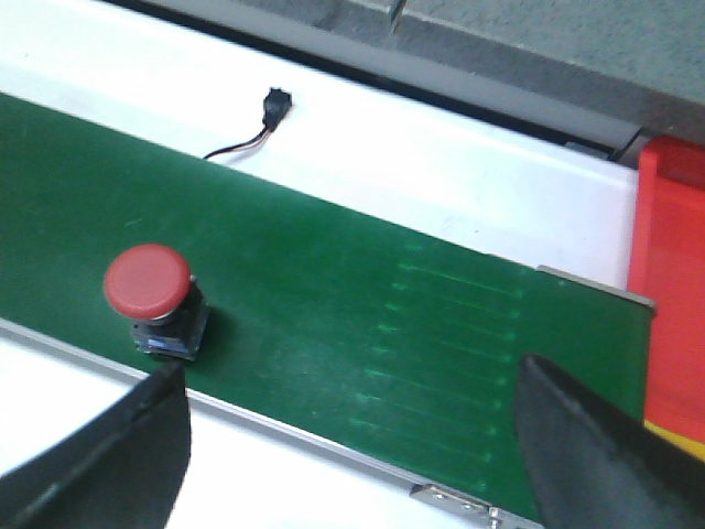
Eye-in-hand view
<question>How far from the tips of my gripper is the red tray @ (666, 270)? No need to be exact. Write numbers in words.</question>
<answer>forty-one centimetres</answer>
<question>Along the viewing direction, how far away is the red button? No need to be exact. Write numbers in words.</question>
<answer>twenty-six centimetres</answer>
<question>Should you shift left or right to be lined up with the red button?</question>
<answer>left</answer>
